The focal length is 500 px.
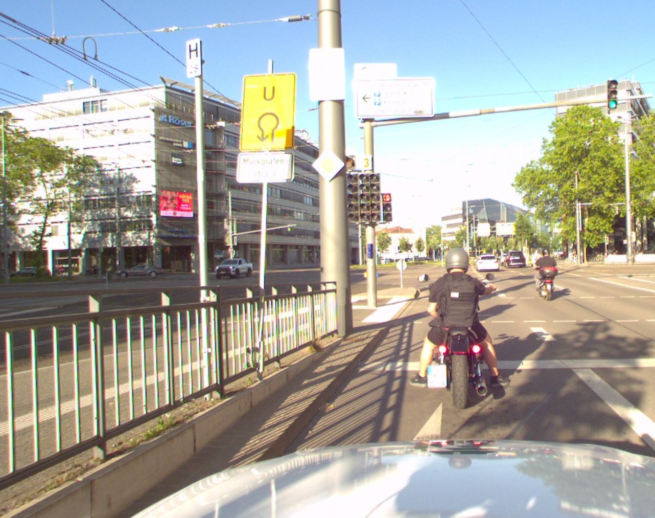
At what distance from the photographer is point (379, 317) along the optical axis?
39.5 ft

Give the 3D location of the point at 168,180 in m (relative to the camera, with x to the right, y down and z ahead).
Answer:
(-19.52, -10.25, 71.89)

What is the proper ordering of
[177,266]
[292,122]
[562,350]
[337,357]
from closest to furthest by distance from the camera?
1. [292,122]
2. [562,350]
3. [337,357]
4. [177,266]

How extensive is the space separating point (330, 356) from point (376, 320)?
4365mm

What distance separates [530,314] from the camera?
1146 centimetres

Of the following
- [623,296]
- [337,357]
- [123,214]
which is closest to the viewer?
[337,357]

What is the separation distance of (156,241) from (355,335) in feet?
219

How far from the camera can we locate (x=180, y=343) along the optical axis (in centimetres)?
402

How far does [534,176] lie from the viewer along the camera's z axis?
59.7m

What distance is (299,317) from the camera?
21.1 feet

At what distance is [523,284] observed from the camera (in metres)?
22.2

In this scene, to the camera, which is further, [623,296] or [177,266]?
[177,266]

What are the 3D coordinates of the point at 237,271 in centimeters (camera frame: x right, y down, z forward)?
(-735, 111, 4764)

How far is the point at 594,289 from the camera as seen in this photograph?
17988 mm

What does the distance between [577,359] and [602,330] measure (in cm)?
272

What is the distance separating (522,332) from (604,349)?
204cm

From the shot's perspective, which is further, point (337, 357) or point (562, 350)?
point (337, 357)

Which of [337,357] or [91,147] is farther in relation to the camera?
[91,147]

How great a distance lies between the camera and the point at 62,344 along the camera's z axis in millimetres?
2990

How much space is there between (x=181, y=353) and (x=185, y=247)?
79.8 metres

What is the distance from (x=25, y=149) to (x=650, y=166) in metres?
69.1

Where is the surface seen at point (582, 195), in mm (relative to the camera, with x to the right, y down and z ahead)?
(32055, -7973, 56818)

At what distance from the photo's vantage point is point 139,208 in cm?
7318
